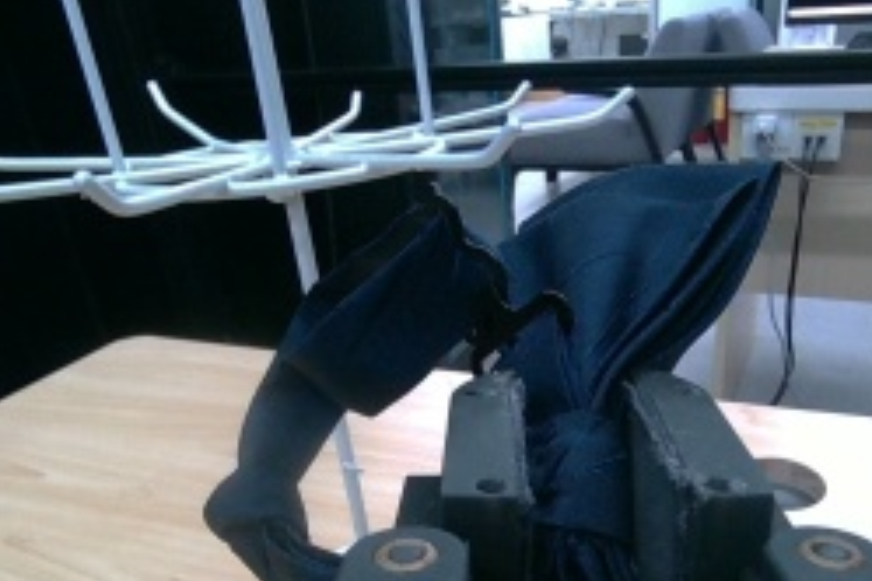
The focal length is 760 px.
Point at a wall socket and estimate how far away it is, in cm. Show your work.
Pixel: (786, 131)
Endpoints: (754, 136), (842, 136)
Size in pixels = 842 - 754 = 88 px
True size ≈ 14.2 cm
Distance = focal length · true size / size in pixels = 760 · 14.2 / 88 = 122.6 cm
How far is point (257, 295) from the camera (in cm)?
148.1
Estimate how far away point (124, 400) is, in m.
0.552
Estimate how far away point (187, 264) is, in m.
1.445
